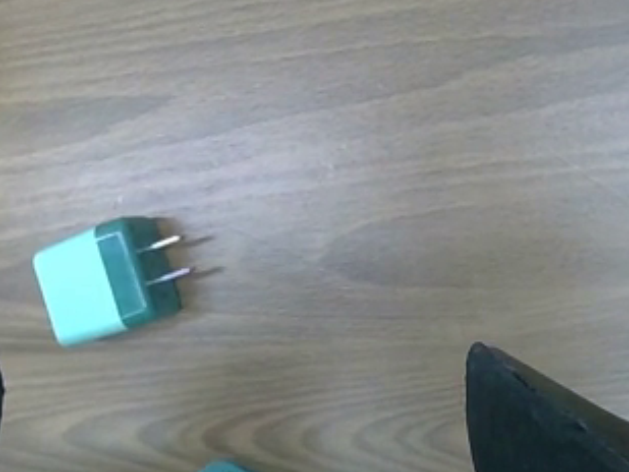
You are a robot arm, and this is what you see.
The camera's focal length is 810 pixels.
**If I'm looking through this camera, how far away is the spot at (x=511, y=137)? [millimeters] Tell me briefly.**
The depth of the spot at (x=511, y=137) is 283 millimeters.

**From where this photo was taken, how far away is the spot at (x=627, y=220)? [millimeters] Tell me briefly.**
From the lens, the spot at (x=627, y=220) is about 274 millimeters away.

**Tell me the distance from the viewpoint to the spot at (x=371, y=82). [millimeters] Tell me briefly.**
Relative to the camera, the spot at (x=371, y=82) sits at a depth of 295 millimeters.

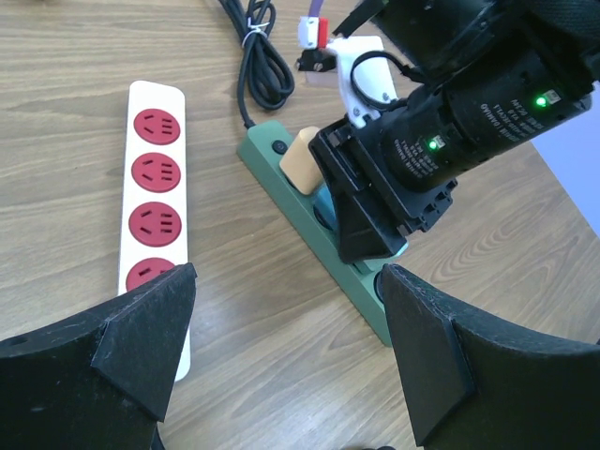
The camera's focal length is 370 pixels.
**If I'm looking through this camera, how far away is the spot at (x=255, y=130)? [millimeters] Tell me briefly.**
The depth of the spot at (x=255, y=130) is 349 millimeters.

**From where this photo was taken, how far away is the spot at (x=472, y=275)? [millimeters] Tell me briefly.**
From the lens, the spot at (x=472, y=275) is about 442 millimeters away.

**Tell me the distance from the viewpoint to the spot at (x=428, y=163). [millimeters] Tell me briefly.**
Relative to the camera, the spot at (x=428, y=163) sits at a depth of 229 millimeters.

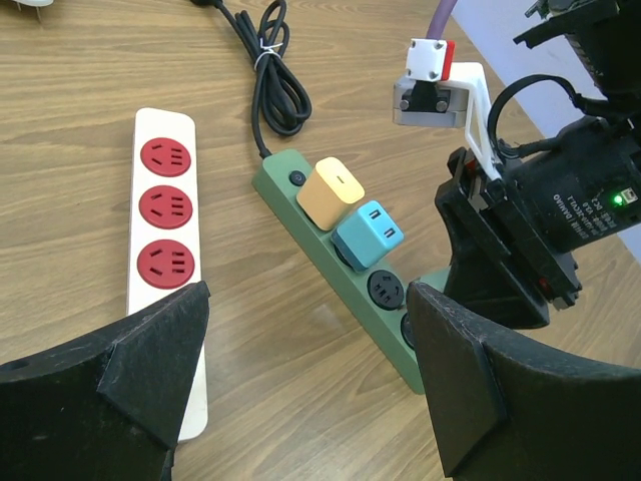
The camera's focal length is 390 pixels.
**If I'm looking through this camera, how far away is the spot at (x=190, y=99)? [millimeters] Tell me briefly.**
The depth of the spot at (x=190, y=99) is 375 millimeters.

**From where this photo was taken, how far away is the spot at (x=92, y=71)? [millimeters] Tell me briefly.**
From the lens, the spot at (x=92, y=71) is about 341 millimeters away.

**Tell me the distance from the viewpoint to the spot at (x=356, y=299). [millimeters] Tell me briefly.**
Relative to the camera, the spot at (x=356, y=299) sits at a depth of 336 millimeters.

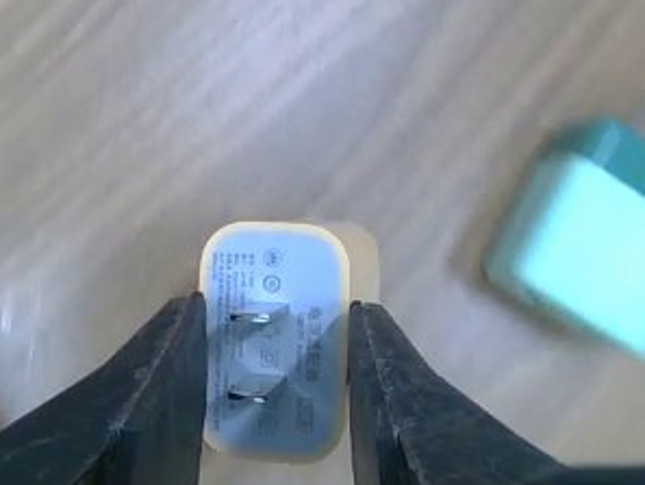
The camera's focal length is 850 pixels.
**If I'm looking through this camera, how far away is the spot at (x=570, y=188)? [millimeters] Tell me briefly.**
The depth of the spot at (x=570, y=188) is 195 millimeters.

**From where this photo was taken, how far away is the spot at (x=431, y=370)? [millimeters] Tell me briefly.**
From the lens, the spot at (x=431, y=370) is about 108 millimeters away.

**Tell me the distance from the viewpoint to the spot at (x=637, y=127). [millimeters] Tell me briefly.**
Relative to the camera, the spot at (x=637, y=127) sits at a depth of 226 millimeters.

